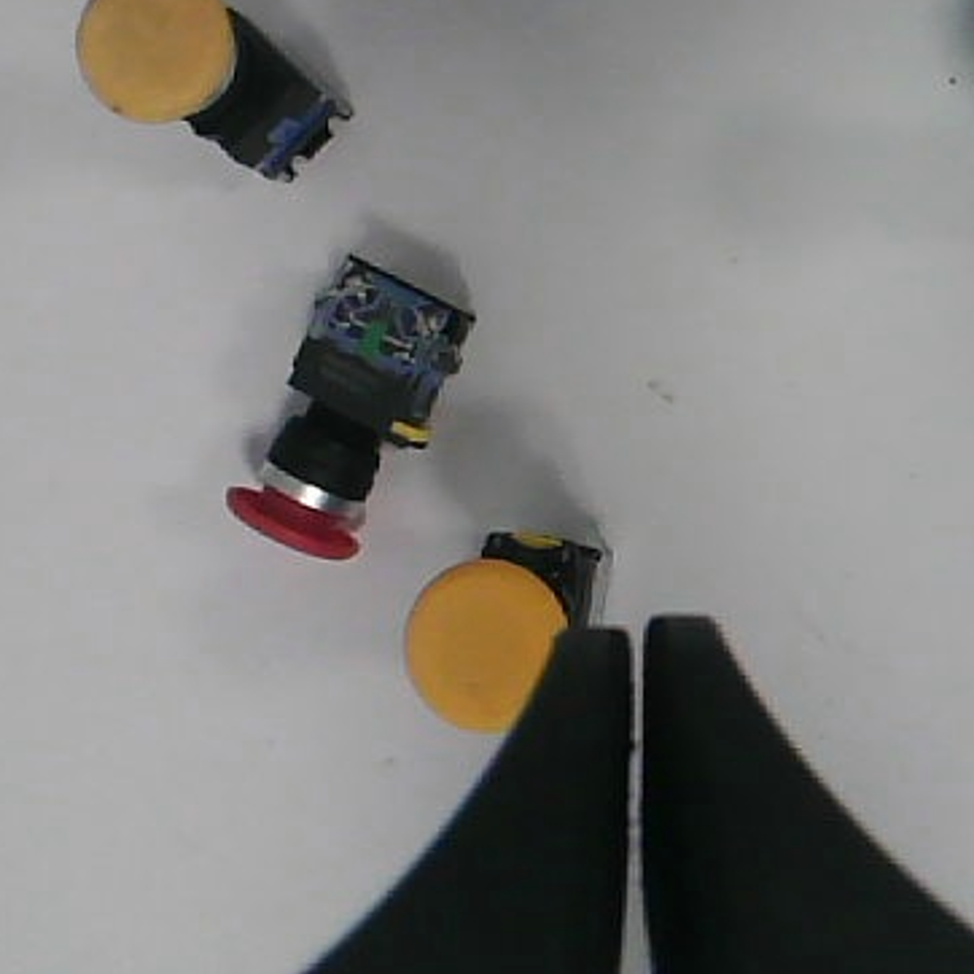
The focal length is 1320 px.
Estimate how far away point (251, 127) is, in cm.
35.1
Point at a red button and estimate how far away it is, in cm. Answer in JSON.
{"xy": [316, 477], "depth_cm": 34.5}
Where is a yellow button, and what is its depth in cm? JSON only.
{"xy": [482, 644], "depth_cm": 30.2}
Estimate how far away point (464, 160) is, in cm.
38.5
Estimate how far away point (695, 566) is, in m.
0.38
